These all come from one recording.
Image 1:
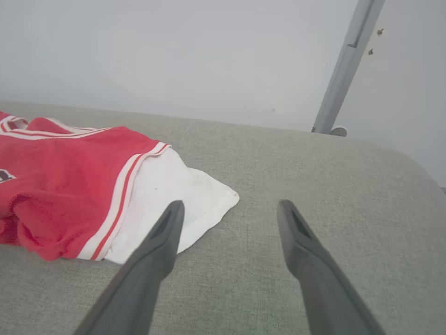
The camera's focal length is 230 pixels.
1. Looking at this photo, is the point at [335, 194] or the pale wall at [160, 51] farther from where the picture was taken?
the pale wall at [160, 51]
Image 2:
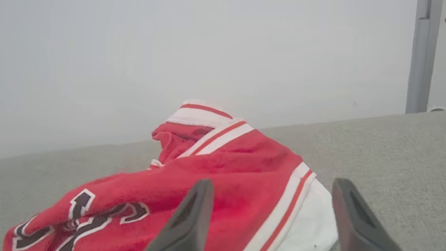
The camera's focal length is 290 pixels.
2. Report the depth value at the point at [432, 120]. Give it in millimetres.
~356 millimetres
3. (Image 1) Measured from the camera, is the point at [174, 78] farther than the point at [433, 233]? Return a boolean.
true
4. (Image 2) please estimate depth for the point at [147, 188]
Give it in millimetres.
~193 millimetres
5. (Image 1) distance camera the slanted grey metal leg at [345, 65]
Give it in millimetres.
~469 millimetres
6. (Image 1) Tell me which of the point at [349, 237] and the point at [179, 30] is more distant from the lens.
the point at [179, 30]
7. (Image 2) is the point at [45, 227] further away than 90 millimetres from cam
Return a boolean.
true
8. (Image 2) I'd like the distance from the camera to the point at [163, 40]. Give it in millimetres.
~531 millimetres
